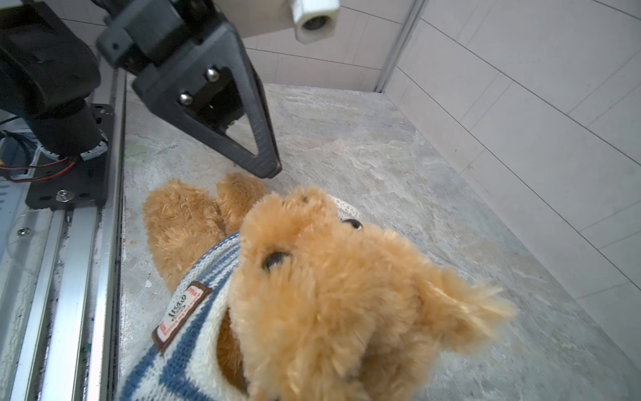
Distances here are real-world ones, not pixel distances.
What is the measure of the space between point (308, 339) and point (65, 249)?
1.099ft

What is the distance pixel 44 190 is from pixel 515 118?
2.697ft

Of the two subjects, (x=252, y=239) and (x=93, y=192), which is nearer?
(x=252, y=239)

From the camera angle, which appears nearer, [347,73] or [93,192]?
[93,192]

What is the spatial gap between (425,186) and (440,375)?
0.35m

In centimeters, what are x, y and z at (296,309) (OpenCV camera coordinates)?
(-0.4, 2.9, 7.4)

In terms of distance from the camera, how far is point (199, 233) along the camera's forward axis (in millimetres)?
166

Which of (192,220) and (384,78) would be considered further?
(384,78)

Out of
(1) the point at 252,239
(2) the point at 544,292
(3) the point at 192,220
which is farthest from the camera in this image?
(2) the point at 544,292

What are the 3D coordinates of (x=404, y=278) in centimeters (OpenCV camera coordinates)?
(3.6, 2.2, 8.6)

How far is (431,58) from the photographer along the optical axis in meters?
0.64

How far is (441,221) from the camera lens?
1.497 feet

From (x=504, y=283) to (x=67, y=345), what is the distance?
61.1 centimetres

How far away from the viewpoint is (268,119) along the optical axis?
155 mm

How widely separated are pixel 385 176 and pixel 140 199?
44.4 cm

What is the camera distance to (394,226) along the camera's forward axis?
414 millimetres

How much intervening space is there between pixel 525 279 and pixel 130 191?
2.251 ft

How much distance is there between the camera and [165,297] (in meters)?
0.25

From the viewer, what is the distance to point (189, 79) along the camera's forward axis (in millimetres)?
130

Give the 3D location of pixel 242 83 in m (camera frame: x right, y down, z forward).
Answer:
(-0.039, -0.073, 0.134)

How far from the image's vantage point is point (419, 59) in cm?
66.9

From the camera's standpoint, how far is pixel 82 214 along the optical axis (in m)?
0.28

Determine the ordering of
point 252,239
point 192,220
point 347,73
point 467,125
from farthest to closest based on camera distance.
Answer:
point 347,73 > point 467,125 > point 192,220 > point 252,239
